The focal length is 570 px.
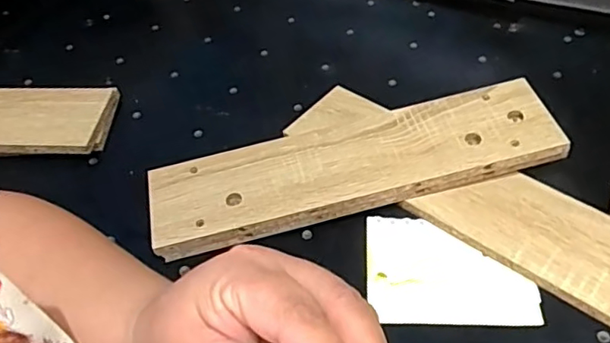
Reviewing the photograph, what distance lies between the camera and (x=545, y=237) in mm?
481

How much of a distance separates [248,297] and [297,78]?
480 millimetres

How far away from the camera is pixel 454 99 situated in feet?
1.840

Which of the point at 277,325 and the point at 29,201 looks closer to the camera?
the point at 277,325

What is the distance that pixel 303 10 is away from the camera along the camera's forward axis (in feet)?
2.525

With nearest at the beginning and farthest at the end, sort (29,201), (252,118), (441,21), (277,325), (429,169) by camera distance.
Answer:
(277,325)
(29,201)
(429,169)
(252,118)
(441,21)

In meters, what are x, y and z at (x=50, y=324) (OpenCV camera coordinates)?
(-0.119, 0.072, 0.269)

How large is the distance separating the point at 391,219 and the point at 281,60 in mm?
282

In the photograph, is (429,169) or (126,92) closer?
(429,169)

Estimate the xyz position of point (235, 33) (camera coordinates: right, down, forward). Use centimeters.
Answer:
(-9.1, -18.2, 75.4)

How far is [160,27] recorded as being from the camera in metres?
0.774

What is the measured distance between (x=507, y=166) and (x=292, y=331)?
14.35 inches

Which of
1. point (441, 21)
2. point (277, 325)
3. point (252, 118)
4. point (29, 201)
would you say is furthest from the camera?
point (441, 21)

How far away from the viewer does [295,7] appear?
0.776 meters

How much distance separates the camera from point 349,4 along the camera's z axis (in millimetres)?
773

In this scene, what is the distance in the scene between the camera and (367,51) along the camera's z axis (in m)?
0.704

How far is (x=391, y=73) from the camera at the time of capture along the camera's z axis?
26.03 inches

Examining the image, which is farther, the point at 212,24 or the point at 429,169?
the point at 212,24

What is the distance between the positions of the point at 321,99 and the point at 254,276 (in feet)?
1.368

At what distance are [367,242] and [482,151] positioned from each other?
13.2 cm

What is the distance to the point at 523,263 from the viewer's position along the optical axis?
1.526 ft

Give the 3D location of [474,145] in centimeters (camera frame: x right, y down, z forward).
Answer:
(15.4, -2.4, 51.8)

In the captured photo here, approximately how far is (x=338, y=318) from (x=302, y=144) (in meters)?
0.343
